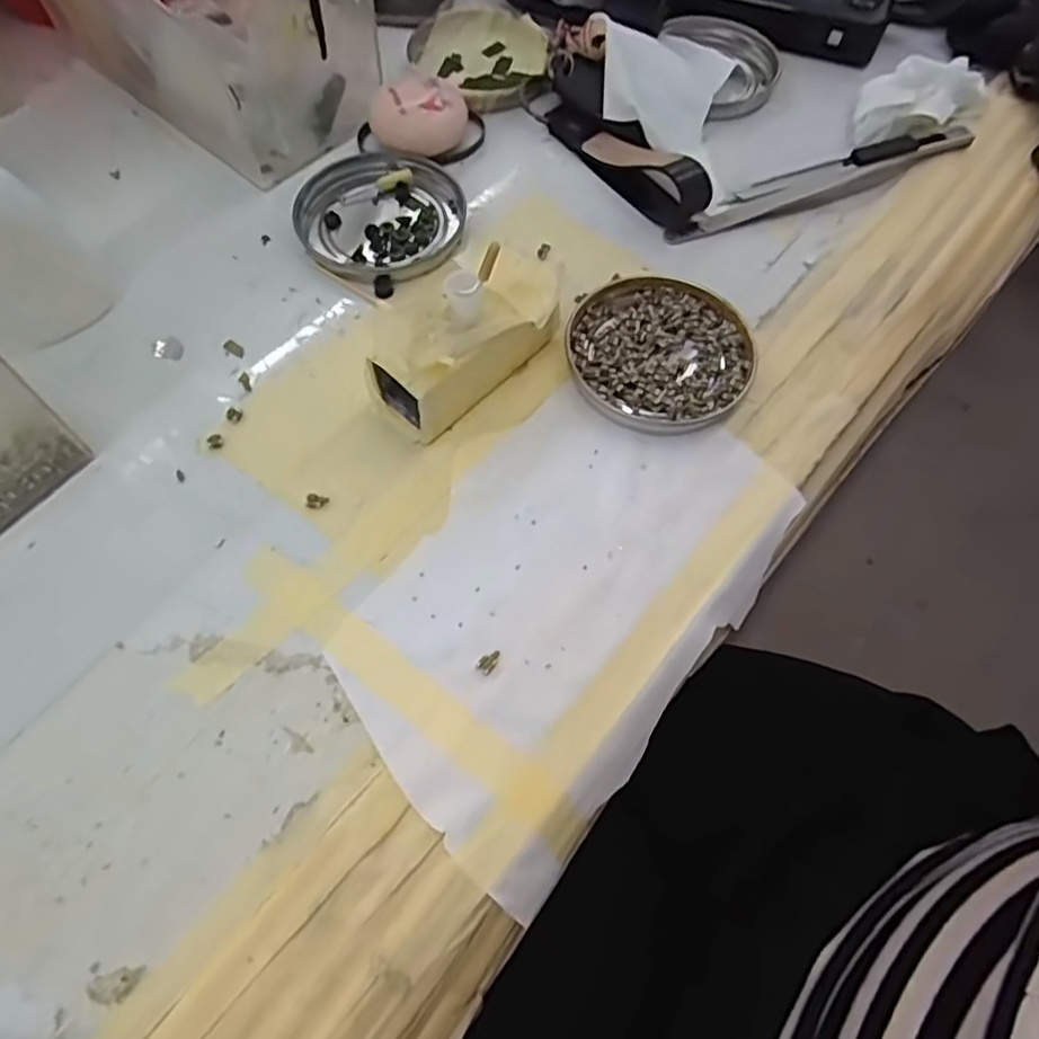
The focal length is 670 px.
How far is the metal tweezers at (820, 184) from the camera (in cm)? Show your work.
Opposite edges: (665, 233), (968, 131)
Physical span across the view: about 16.0 cm
Apparent span = sqrt((968 - 665)^2 + (233 - 131)^2) = 320 px
Distance from the camera = focal length * physical span / apparent span = 670 * 16.0 / 320 = 33.5 cm
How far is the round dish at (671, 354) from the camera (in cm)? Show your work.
Opposite edges: (566, 354), (755, 354)
Physical span across the view: about 8.1 cm
Apparent span = 755 - 566 = 189 px
Distance from the camera = focal length * physical span / apparent span = 670 * 8.1 / 189 = 28.7 cm
